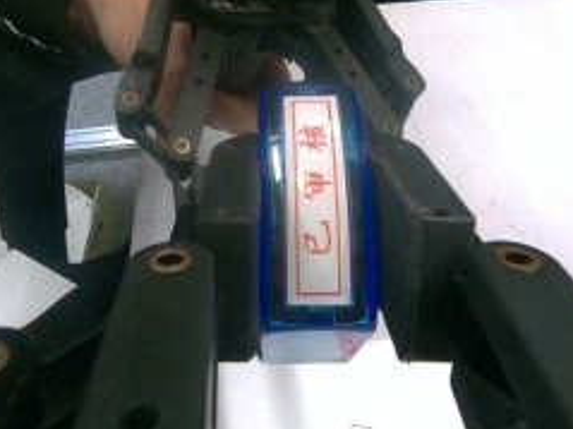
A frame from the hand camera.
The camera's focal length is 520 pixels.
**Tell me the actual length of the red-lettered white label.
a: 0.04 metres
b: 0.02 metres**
a: 0.04 metres

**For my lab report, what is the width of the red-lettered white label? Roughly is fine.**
0.01 metres.

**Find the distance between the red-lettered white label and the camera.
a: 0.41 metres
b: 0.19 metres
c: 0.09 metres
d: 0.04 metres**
c: 0.09 metres

